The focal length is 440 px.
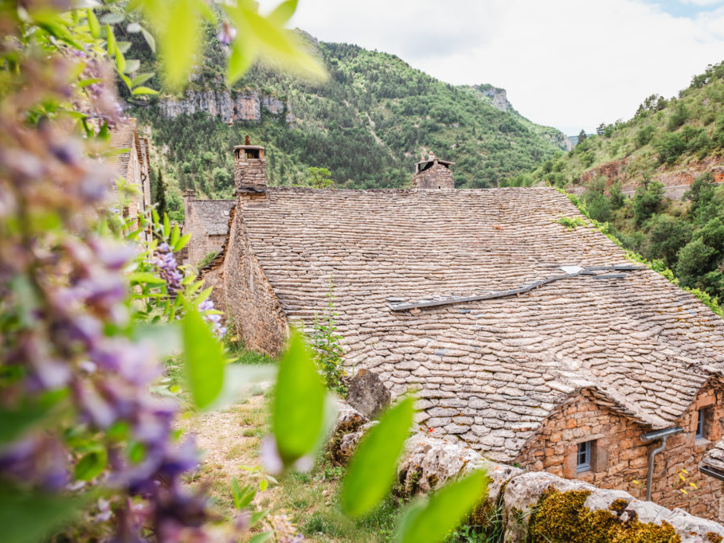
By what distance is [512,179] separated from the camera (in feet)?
169

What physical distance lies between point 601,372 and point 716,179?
33.0 m

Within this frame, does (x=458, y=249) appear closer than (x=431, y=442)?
No

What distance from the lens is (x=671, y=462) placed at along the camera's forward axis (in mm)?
7740

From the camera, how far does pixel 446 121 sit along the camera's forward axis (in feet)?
233

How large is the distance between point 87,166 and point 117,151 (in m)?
0.64

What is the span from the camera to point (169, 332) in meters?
0.45

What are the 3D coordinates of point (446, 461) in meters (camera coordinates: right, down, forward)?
(0.69, 1.55, 3.59)

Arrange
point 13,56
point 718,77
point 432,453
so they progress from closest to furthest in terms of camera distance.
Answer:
point 13,56 → point 432,453 → point 718,77

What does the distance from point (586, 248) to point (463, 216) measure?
335 centimetres

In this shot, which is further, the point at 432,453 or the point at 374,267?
the point at 374,267

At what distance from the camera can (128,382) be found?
0.31 m

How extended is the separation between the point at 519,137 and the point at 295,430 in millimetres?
77480

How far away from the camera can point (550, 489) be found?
3.13 metres

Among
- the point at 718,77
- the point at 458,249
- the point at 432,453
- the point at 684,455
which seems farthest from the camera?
the point at 718,77

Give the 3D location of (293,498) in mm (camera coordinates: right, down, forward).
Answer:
(-611, 2025, 3869)

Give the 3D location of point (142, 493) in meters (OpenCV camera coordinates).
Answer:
(-0.24, 0.24, 0.46)

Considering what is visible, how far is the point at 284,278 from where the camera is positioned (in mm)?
8805

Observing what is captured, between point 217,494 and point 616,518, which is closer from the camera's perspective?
point 616,518

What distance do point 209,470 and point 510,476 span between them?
2838mm

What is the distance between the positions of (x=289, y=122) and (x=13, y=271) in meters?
80.1

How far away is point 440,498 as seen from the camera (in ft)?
1.25

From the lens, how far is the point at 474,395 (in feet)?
21.9
